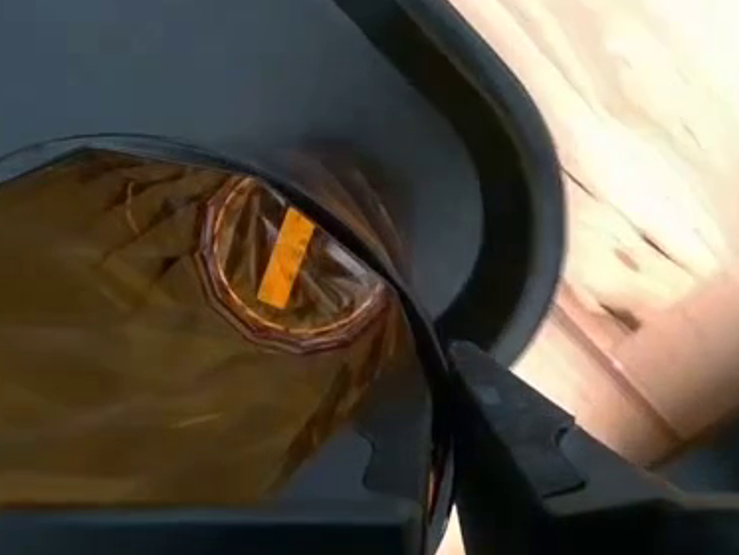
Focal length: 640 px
(1) How far is the surface at (559, 324) from me, looking through this camera? No need to be exact.
Solution: roughly 0.20 m
(2) What's the 3D distance the surface at (58, 20) to the surface at (456, 135)? No need to be exact.
Solution: roughly 0.12 m
(3) Would you say the surface at (484, 419) or the surface at (456, 135) is farther from the camera?
Solution: the surface at (456, 135)
